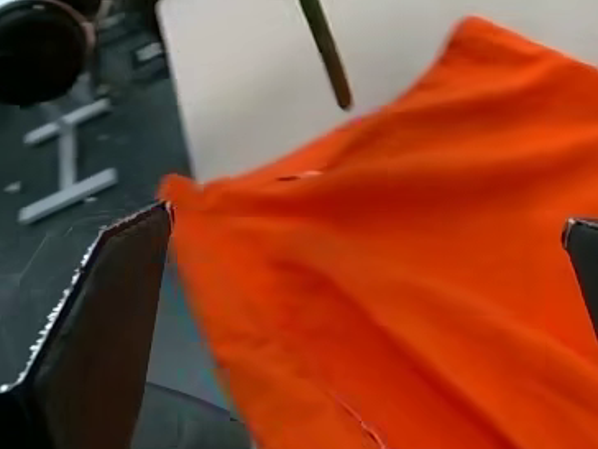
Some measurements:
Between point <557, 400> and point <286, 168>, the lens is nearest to point <557, 400>.
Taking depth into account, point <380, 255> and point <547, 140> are 9.9 cm apart.
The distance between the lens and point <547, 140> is 30.9 cm.
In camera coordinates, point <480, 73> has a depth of 36.0 cm.
